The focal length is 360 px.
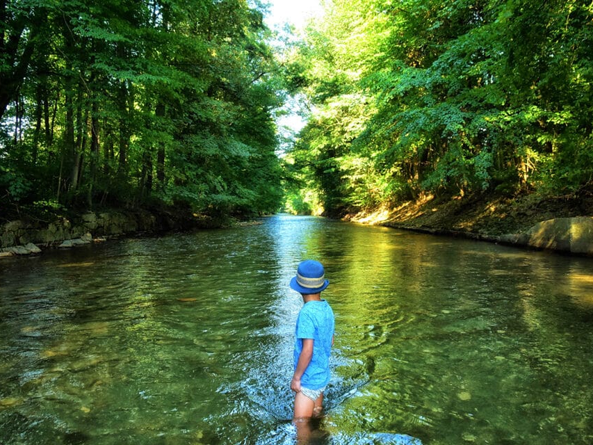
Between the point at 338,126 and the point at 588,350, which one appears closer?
the point at 588,350

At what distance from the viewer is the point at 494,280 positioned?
675 centimetres

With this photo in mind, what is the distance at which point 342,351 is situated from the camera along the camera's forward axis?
380 centimetres

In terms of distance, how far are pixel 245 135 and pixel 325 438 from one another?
23.6 metres

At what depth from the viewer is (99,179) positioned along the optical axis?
15140 millimetres

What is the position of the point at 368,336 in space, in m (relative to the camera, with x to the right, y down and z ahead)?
(0.82, 1.30, 4.17)

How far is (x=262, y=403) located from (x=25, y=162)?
42.8 feet

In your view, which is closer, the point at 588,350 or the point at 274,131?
the point at 588,350

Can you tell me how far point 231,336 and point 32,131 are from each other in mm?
14434

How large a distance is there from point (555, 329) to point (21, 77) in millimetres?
14782

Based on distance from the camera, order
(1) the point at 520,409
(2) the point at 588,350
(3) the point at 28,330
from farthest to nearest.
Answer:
(3) the point at 28,330
(2) the point at 588,350
(1) the point at 520,409

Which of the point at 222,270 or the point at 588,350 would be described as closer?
the point at 588,350

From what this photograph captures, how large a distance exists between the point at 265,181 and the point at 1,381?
24.5 meters

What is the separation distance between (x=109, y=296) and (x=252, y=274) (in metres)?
2.84

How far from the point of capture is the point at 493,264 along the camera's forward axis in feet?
27.5

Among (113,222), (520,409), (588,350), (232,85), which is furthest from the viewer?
(232,85)

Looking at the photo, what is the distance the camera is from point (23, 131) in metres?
14.6

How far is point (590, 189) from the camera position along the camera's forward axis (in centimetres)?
1134

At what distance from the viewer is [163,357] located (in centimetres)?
364

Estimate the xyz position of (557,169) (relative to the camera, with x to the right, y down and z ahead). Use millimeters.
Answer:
(7540, -1535, 10466)

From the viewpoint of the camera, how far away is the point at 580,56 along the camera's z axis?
8.15 metres

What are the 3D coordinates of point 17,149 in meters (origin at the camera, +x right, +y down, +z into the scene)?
(-9.60, -2.52, 12.59)

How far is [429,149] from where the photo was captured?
66.6 feet
